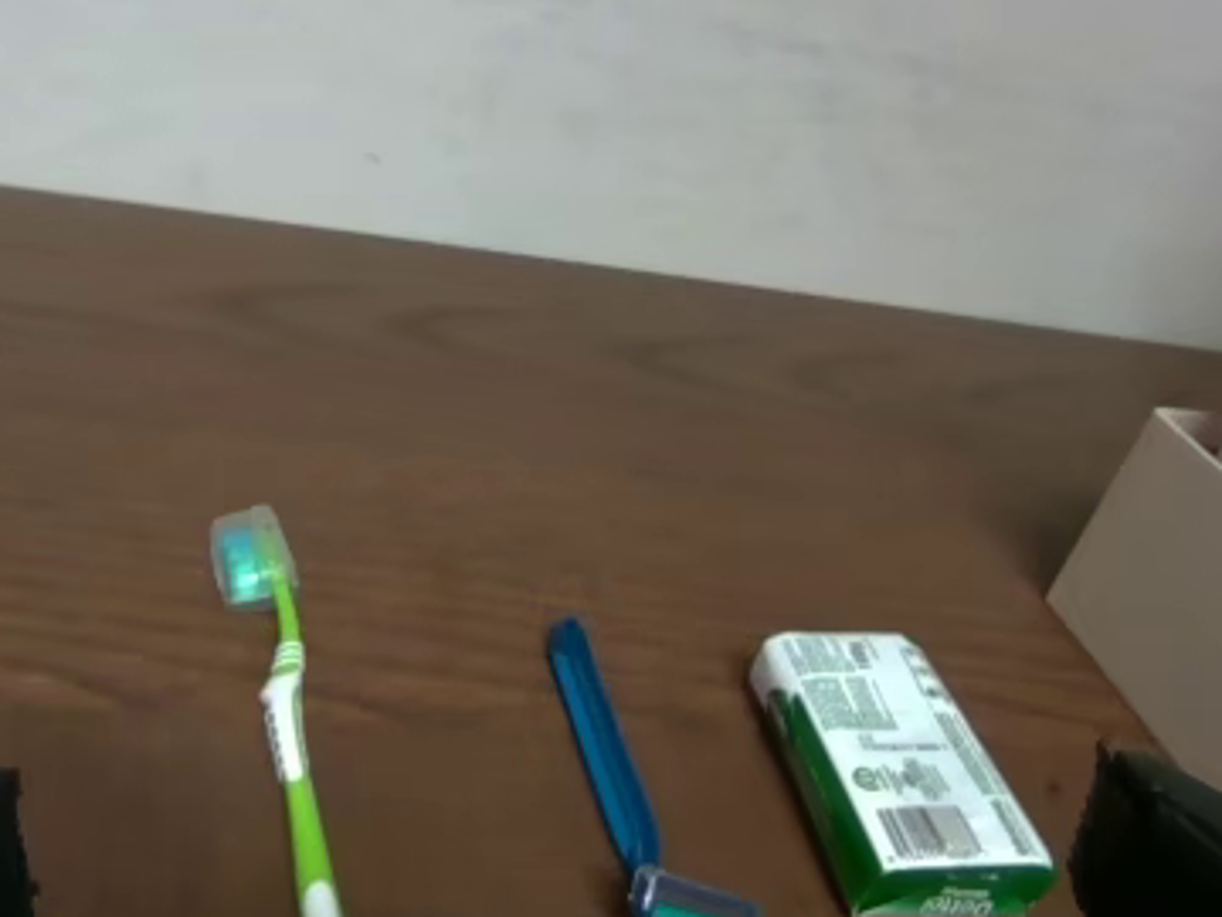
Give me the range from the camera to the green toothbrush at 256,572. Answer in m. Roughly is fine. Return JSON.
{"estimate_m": 0.34}
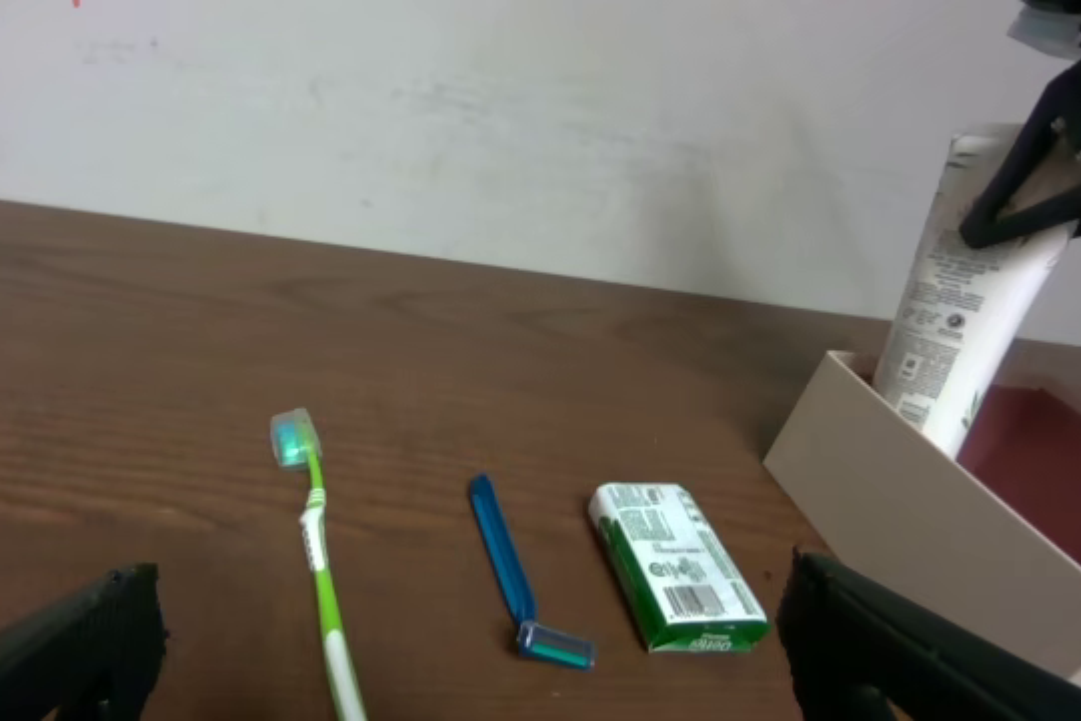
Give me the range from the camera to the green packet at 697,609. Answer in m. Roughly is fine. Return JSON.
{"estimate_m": 0.29}
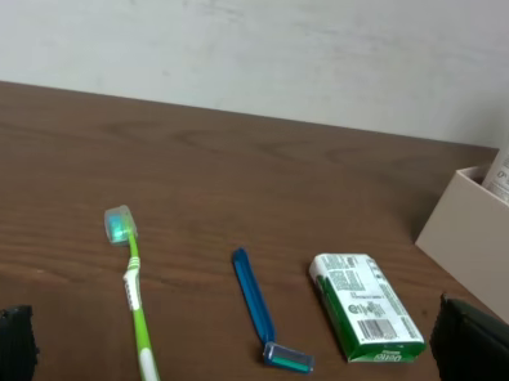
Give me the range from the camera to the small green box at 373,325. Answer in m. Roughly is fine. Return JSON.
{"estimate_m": 0.29}
